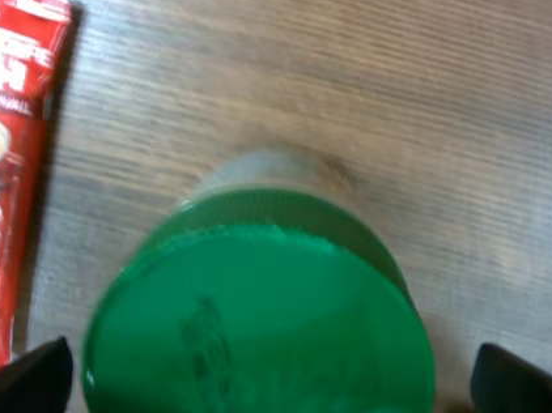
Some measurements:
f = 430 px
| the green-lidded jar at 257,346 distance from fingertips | 2.4 cm |
